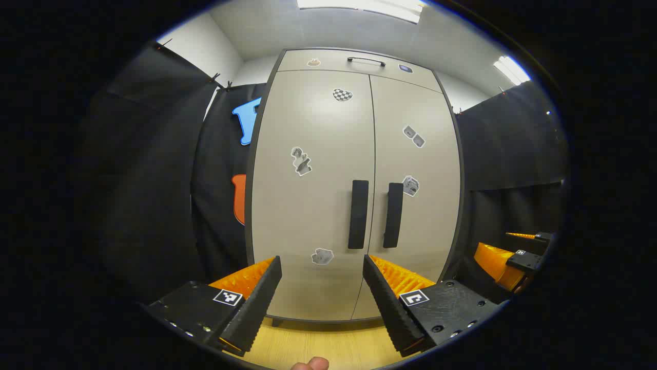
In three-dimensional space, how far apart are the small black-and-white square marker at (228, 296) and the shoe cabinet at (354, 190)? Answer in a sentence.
The Euclidean distance from the small black-and-white square marker at (228, 296) to the shoe cabinet at (354, 190) measures 0.248 metres.
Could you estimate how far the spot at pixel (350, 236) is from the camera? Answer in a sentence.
The camera is separated from the spot at pixel (350, 236) by 0.277 metres.
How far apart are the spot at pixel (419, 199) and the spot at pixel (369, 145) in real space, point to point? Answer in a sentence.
The direct distance between the spot at pixel (419, 199) and the spot at pixel (369, 145) works out to 0.168 metres.
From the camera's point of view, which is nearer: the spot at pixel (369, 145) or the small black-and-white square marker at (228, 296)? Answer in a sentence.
Of the spot at pixel (369, 145) and the small black-and-white square marker at (228, 296), the camera is closer to the small black-and-white square marker at (228, 296).
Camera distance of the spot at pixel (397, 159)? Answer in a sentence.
In camera coordinates, the spot at pixel (397, 159) has a depth of 0.313 metres.
